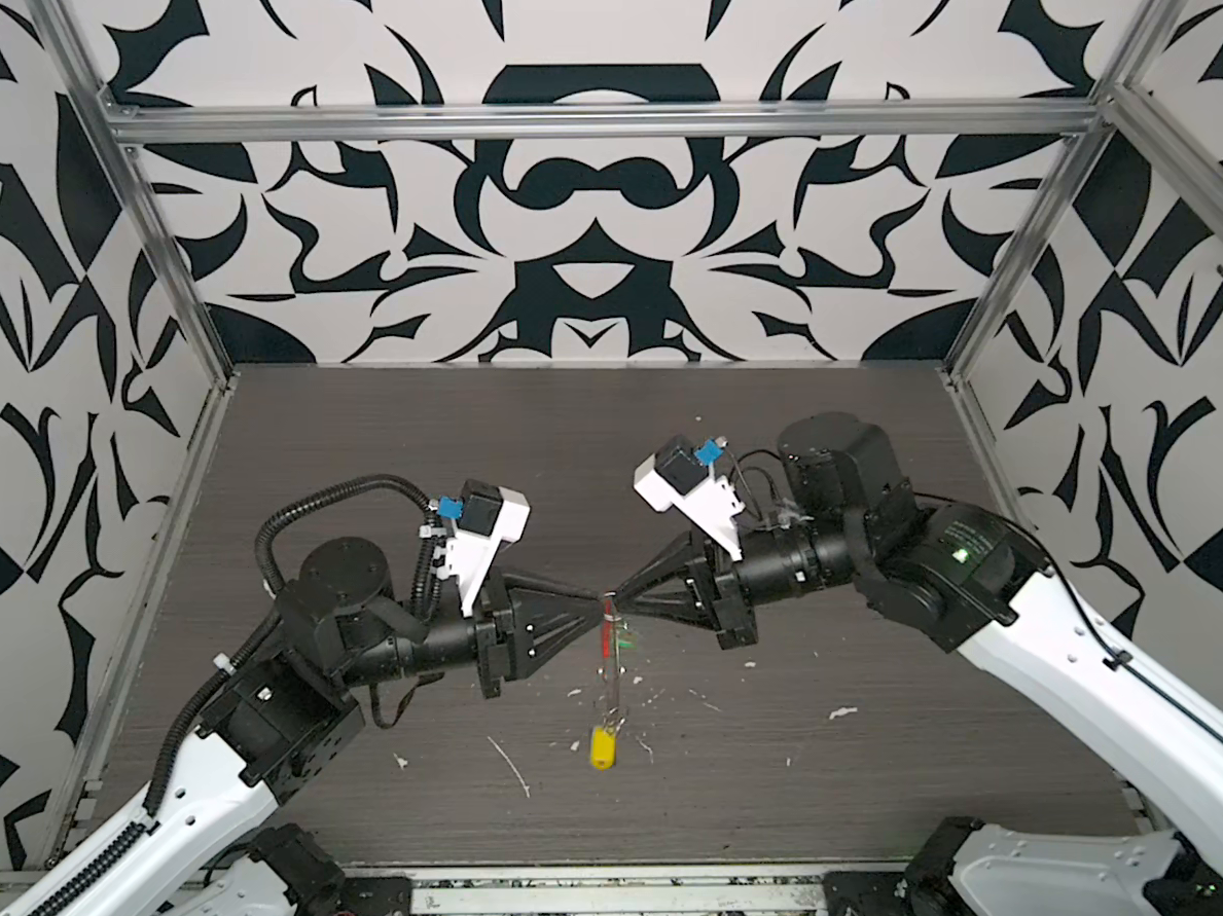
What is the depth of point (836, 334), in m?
1.236
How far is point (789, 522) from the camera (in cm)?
56.0
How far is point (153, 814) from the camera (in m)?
0.460
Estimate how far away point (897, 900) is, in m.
0.753
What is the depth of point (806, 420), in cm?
53.4
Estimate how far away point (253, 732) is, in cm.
50.4
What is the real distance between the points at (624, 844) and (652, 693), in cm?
16.3
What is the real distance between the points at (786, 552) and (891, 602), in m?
0.079
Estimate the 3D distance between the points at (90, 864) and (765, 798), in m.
0.633
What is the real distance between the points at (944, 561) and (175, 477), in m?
1.062
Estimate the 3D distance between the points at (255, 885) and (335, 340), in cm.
81.6
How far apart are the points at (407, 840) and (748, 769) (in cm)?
36.8
